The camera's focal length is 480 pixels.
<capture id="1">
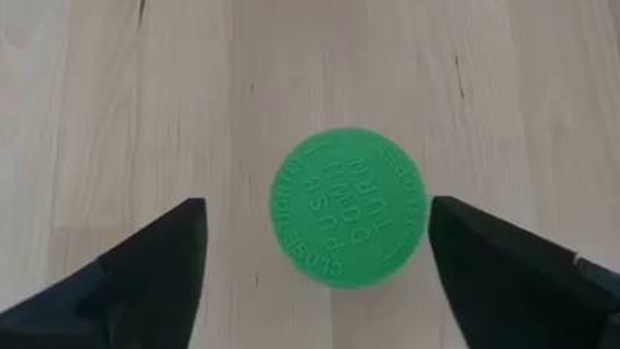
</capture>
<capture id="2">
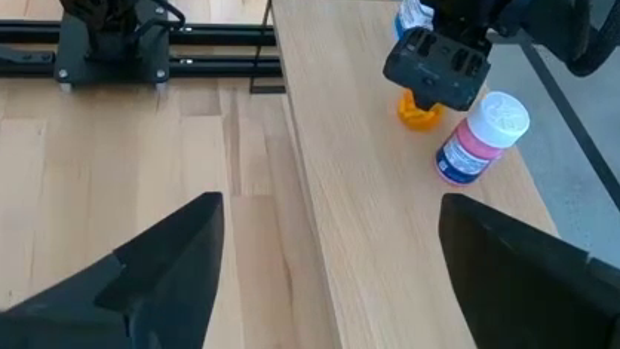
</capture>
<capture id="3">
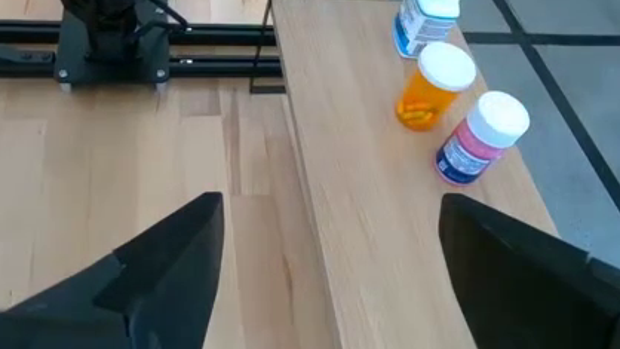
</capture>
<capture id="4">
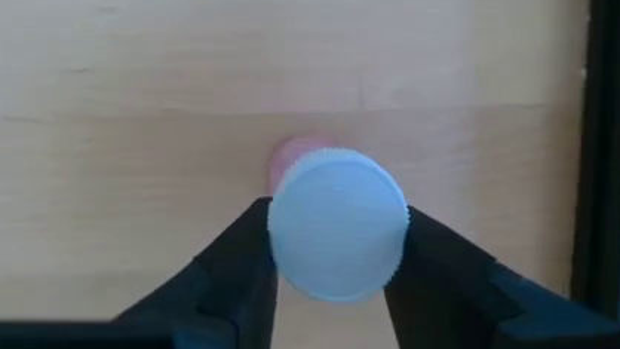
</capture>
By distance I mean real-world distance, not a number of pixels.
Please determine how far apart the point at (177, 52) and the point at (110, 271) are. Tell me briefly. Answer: Looks like 6.8 cm.
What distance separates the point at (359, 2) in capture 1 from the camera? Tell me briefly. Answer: Maybe 24.2 cm.
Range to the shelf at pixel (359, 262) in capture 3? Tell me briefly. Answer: Around 33.9 cm.
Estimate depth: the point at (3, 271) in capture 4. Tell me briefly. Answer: Estimated at 13.7 cm.
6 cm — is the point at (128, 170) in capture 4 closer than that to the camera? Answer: no
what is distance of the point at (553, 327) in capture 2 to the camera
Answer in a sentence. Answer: The camera is 7.1 cm from the point at (553, 327) in capture 2.
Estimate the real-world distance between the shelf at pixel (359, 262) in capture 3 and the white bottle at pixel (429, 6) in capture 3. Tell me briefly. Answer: Roughly 23.5 cm in a straight line.
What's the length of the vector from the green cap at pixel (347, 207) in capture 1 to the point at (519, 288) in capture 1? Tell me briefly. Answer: Around 5.7 cm.
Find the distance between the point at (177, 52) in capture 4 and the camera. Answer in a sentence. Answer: The camera is 13.2 cm from the point at (177, 52) in capture 4.
